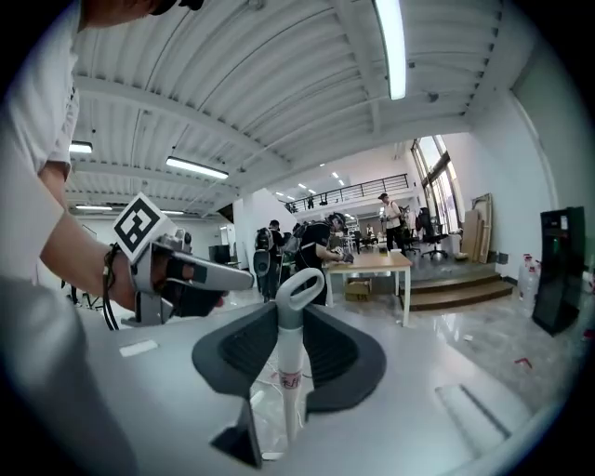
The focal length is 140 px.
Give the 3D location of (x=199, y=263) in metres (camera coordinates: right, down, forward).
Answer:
(-0.111, 0.034, 0.144)

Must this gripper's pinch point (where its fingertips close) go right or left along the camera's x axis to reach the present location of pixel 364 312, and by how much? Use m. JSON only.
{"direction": "right", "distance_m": 0.991}

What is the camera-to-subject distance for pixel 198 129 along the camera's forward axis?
1520 millimetres

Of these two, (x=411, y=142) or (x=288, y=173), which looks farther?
(x=411, y=142)

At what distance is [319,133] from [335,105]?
24.33 inches

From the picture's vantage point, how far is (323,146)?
2400 millimetres

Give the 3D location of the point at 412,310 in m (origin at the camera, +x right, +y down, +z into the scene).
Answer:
(1.541, 1.003, 1.377)

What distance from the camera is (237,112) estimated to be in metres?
1.401

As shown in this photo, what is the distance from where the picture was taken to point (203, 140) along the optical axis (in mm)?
1774

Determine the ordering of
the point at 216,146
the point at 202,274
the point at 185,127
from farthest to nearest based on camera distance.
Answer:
the point at 216,146 > the point at 185,127 > the point at 202,274

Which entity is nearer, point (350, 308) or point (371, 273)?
point (350, 308)

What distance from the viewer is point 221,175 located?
2.384m

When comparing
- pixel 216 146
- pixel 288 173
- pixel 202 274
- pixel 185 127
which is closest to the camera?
pixel 202 274

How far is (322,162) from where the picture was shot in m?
2.541

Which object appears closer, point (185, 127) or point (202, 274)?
point (202, 274)

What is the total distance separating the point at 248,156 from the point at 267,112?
1076mm

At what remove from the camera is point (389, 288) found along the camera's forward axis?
2051 mm

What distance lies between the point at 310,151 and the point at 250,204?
2.085 m

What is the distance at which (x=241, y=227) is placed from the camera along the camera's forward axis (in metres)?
4.216

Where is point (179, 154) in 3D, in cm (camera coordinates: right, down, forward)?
(-206.0, -143.4, 191.0)

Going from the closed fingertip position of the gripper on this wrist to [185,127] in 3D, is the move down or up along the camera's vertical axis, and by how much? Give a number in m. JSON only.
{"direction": "up", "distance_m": 1.579}

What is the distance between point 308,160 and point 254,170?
1266 mm

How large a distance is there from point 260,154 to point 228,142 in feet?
1.951

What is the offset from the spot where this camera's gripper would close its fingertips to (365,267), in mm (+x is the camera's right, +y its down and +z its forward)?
(790, 309, 1312)

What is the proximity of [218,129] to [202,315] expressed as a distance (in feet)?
7.244

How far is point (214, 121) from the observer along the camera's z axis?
1.408 m

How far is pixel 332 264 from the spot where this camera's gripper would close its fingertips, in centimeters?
173.5
